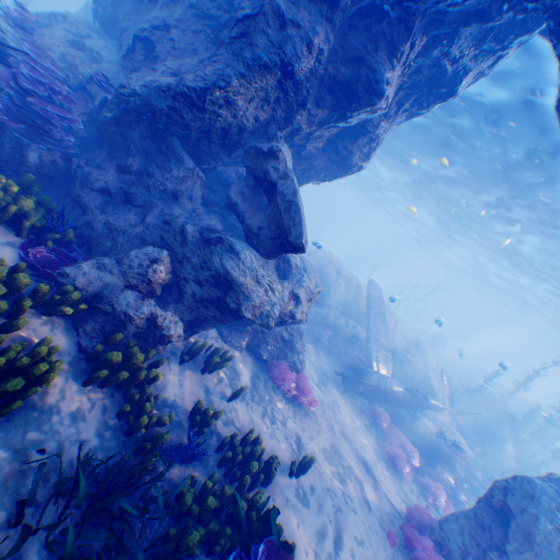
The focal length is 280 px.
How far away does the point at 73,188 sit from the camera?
6551mm

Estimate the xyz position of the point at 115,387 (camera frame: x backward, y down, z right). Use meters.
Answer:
(-4.85, 1.86, -2.84)

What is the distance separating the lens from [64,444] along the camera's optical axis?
12.3 feet

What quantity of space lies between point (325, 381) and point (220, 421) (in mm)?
7664

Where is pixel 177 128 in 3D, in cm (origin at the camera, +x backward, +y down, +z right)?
(-625, -339, -229)

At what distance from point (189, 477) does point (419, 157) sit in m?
23.3

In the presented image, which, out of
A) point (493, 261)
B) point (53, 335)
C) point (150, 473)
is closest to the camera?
point (150, 473)

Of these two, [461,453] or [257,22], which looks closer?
[257,22]

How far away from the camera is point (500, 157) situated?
1423cm

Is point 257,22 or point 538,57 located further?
point 538,57

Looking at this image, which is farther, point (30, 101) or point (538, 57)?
point (538, 57)

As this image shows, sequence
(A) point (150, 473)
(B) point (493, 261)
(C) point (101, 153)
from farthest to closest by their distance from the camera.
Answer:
(B) point (493, 261)
(C) point (101, 153)
(A) point (150, 473)

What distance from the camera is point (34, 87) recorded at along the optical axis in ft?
19.0

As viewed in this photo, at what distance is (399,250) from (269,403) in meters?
77.0

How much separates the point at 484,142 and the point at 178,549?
18.8m

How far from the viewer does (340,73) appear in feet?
20.8

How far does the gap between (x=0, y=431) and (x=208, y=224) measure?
490cm

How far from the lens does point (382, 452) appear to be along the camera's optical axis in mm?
11305

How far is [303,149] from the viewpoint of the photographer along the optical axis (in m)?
8.79

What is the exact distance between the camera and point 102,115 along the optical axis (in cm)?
620

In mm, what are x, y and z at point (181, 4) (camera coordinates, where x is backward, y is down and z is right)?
(-7422, -7294, -2609)

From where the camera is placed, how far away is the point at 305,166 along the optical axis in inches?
389

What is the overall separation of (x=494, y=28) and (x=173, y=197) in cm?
842
